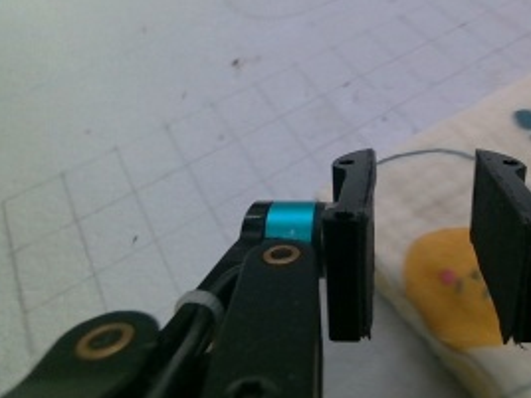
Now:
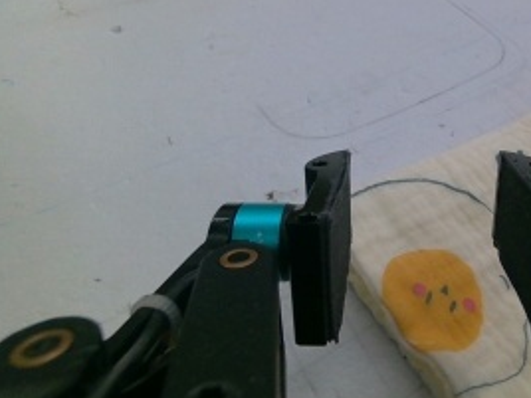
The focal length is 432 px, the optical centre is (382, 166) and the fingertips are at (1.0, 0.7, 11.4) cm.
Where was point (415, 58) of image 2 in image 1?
out of view
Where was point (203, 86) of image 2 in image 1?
out of view
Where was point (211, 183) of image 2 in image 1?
[182, 58]
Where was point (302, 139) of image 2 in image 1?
[264, 20]
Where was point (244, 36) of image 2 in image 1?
out of view
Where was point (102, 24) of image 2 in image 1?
out of view
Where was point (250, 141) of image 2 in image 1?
[217, 25]
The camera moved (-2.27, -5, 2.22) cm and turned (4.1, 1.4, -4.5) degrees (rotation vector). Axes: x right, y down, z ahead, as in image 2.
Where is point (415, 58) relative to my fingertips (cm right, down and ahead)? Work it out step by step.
Same point in image 1: out of view, so can't triangulate
Estimated depth: about 23.9 cm
Right of the camera = (x - centre x) * depth / focal length = (415 - 382) * 23.9 / 432 = 1.8 cm
Down from the camera = (y - centre y) * depth / focal length = (58 - 166) * 23.9 / 432 = -6.0 cm
From the fingertips = (right, down, depth) - fingertips = (1.8, -6.0, 23.9) - (1.0, 0.7, 11.4) = (0.8, -6.7, 12.5) cm
If I closed now, would that point be between the fingertips? no
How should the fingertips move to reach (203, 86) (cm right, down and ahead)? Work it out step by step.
Same point in image 1: out of view, so can't triangulate
Estimated depth: about 21.5 cm
Right of the camera = (x - centre x) * depth / focal length = (203 - 382) * 21.5 / 432 = -8.9 cm
Down from the camera = (y - centre y) * depth / focal length = (86 - 166) * 21.5 / 432 = -4.0 cm
From the fingertips = (right, down, depth) - fingertips = (-8.9, -4.0, 21.5) - (1.0, 0.7, 11.4) = (-9.9, -4.7, 10.1) cm
If I closed now, would that point be between the fingertips? no
